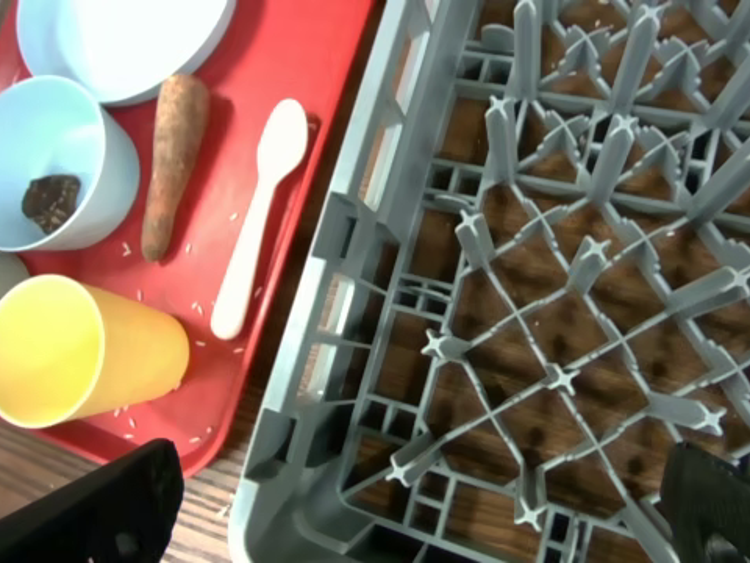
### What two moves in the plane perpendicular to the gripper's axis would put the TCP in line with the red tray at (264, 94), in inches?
In the gripper's own frame, pointing the fingers straight at the red tray at (264, 94) calls for a shift of 4.3 in to the left and 1.7 in up.

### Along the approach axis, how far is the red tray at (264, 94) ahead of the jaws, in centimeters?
Depth-wise, along the approach, the red tray at (264, 94) lies in front of the fingers by 29.8 cm.

